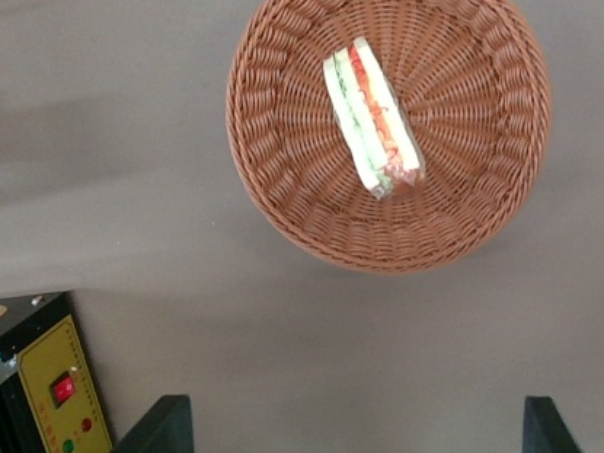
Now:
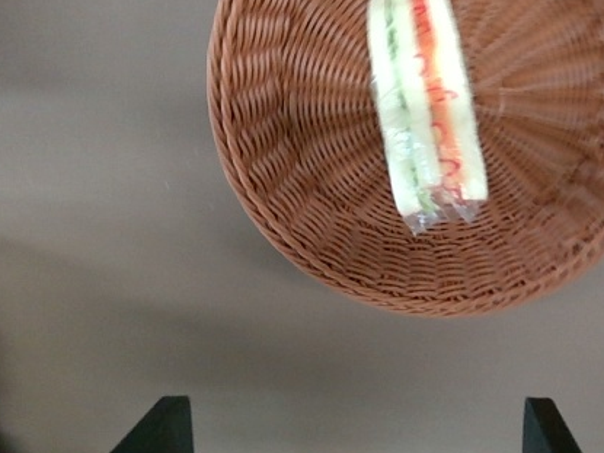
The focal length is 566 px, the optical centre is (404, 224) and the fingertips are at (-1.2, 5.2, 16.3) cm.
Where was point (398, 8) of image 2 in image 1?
[342, 64]
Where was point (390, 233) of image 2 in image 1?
[376, 221]
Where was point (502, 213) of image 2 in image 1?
[452, 188]
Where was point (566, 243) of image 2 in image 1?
[498, 196]
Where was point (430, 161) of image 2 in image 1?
[379, 152]
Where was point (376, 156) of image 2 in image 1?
[353, 167]
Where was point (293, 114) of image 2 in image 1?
[290, 152]
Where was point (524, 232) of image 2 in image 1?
[471, 198]
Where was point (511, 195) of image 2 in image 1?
[454, 174]
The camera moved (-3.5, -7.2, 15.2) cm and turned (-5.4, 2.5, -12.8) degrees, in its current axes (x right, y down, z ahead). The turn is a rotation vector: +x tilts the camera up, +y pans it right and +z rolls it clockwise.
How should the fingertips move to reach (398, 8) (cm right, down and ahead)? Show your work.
Same point in image 1: (342, 64)
Lens distortion: small
With the camera's turn undone = (342, 64) rotated by (5.4, -2.5, 12.8) degrees = (359, -9)
Disparity in x = 359 - 398 = -39 px
Pixels from centre = 359 - 404 = -45 px
Depth = (focal length × move right - pixels from centre × move ahead) / disparity = (566 × (-3.5) - (-45) × 15.2) / (-39) = (-1981 - (-684)) / (-39) = -1297 / (-39) = 33.3 cm
Right of the camera = (x - centre x) × depth / focal length = (398 - 404) × 33.3 / 566 = -0.4 cm
Down from the camera = (y - centre y) × depth / focal length = (8 - 224) × 33.3 / 566 = -12.7 cm
From the fingertips = (right, down, depth) - fingertips = (-0.4, -12.7, 33.3) - (-1.2, 5.2, 16.3) = (0.8, -17.9, 17.0) cm
Between the fingers? no
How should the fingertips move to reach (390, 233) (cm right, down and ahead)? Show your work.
Same point in image 1: (376, 221)
Lens distortion: small
With the camera's turn undone = (376, 221) rotated by (5.4, -2.5, 12.8) degrees = (358, 159)
Disparity in y = 159 - 233 = -74 px
Pixels from centre = 159 - 224 = -65 px
Depth = (focal length × move down - pixels from centre × move ahead) / disparity = (566 × (-7.2) - (-65) × 15.2) / (-74) = (-4075.2 - (-988)) / (-74) = -3087.2 / (-74) = 41.7 cm
Right of the camera = (x - centre x) × depth / focal length = (390 - 404) × 41.7 / 566 = -1.0 cm
Down from the camera = (y - centre y) × depth / focal length = (233 - 224) × 41.7 / 566 = 0.7 cm
From the fingertips = (right, down, depth) - fingertips = (-1.0, 0.7, 41.7) - (-1.2, 5.2, 16.3) = (0.2, -4.5, 25.4) cm
Between the fingers? no
